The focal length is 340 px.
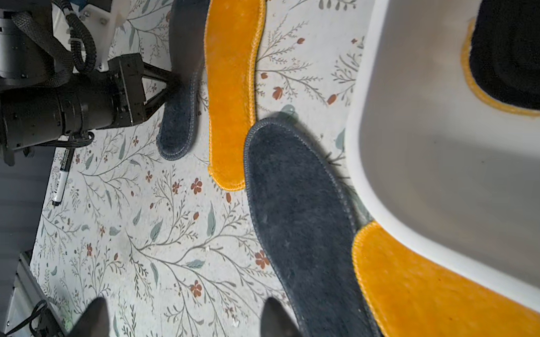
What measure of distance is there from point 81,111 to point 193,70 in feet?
0.479

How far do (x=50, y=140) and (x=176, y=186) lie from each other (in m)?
0.152

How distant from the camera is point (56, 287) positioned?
0.546 meters

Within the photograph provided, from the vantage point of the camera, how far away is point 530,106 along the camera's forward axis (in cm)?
20.0

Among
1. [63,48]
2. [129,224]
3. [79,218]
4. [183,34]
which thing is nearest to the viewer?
[63,48]

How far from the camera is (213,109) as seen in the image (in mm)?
347

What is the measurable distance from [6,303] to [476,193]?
891 mm

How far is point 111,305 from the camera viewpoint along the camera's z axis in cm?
43.8

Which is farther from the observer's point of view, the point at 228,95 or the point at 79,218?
the point at 79,218

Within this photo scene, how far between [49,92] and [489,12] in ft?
1.011

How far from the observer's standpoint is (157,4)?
455 millimetres

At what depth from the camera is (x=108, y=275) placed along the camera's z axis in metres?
0.450

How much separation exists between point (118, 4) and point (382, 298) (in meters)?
0.552

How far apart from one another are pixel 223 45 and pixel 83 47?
0.468 ft

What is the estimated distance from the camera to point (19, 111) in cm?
23.4

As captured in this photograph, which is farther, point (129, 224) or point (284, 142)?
point (129, 224)

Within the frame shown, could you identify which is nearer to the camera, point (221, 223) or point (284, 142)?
point (284, 142)

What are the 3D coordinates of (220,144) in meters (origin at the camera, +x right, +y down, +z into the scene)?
(-0.051, -0.023, 0.332)

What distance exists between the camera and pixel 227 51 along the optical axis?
34.4 centimetres

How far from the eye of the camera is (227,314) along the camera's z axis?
12.68 inches

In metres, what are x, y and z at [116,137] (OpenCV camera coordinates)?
(-0.236, -0.044, 0.481)

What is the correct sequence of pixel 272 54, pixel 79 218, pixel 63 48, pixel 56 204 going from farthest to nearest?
1. pixel 56 204
2. pixel 79 218
3. pixel 272 54
4. pixel 63 48

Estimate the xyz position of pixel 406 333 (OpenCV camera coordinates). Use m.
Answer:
(0.073, 0.087, 0.234)
